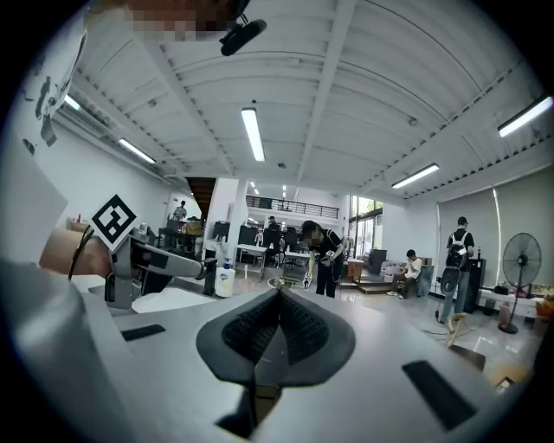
For the point at 250,252 and the point at 188,191, which is farther from the camera?

the point at 188,191

How far into the scene is the point at 248,232, counting from the camera in feet?

roughly 13.0 feet

Tell me how far it is between the point at 262,179 and the point at 248,232. In feet, please.

roughly 5.5 feet

Does the point at 262,179 sit beyond the 30 feet mark from the camera? Reply YES or NO.

NO

Which is farther away in this picture, the point at 222,178 or the point at 257,259?

the point at 222,178

Guess how far the point at 175,191 is from the lens. In feet, please.

roughly 16.3 feet

Distance of the point at 250,252 relative to the point at 188,191 in feet?

roughly 15.6 feet

